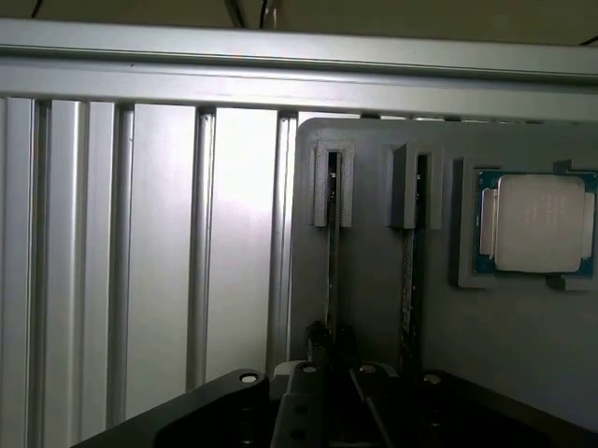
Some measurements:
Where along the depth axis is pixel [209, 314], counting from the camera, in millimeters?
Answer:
177 mm
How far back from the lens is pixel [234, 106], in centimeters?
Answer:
17.5 cm
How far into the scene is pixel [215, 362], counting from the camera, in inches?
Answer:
7.0 in
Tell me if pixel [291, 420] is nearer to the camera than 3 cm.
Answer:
nope
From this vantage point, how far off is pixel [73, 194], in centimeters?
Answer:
17.5 cm
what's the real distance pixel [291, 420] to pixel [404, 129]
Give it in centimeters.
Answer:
13.1 cm
